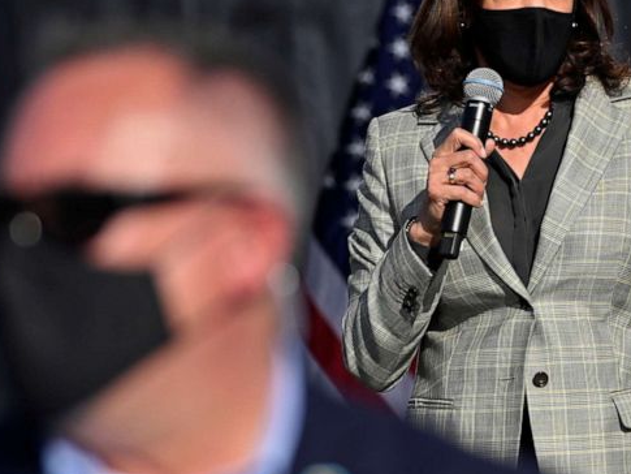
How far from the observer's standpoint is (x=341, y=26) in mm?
10609

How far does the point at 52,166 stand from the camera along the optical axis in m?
2.76

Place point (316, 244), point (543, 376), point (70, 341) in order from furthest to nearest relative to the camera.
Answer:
point (316, 244), point (543, 376), point (70, 341)

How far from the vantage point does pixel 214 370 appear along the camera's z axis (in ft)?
9.17

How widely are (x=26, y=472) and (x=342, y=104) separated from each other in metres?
7.70

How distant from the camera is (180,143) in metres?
2.78

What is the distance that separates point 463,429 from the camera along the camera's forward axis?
19.5ft

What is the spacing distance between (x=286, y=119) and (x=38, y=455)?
1.01 feet

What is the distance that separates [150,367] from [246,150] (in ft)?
0.61

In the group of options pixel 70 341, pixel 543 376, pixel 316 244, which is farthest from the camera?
pixel 316 244

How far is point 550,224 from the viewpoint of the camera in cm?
592

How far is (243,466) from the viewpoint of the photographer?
2845 millimetres

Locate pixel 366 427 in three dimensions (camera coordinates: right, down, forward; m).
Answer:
(0.04, 0.14, 2.95)

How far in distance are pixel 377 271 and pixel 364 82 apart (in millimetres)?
4008

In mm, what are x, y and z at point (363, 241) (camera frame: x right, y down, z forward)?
(76, 7, 6296)

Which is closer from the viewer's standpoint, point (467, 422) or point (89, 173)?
point (89, 173)

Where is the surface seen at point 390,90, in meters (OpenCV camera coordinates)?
(0.19, -0.36, 9.83)

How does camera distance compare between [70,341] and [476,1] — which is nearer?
[70,341]

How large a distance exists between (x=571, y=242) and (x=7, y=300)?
3220 millimetres

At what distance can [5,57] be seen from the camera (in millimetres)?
10600

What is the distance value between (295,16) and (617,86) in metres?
4.43

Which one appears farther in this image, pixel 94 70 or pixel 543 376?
pixel 543 376

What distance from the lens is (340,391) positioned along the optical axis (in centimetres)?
978
